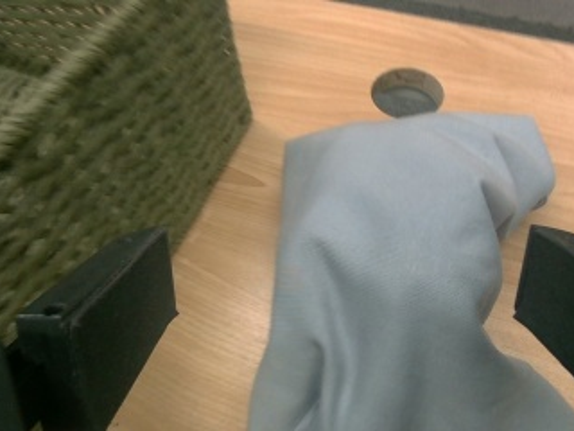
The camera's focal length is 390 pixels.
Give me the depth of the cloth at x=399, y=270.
113 mm
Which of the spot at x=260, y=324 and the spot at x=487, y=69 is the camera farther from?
The spot at x=487, y=69
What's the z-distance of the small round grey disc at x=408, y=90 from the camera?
268 mm
